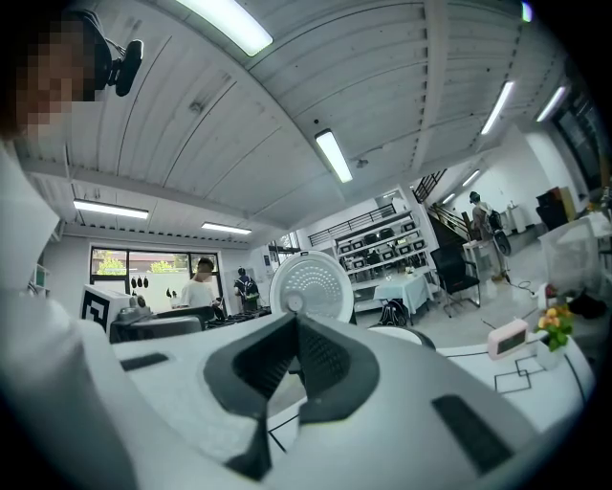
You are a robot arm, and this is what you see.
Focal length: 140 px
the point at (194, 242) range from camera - 359.7 cm
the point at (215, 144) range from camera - 138.5 cm
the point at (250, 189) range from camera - 240.4 cm
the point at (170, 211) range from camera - 219.0 cm
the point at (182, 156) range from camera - 133.0 cm
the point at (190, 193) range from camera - 199.9 cm
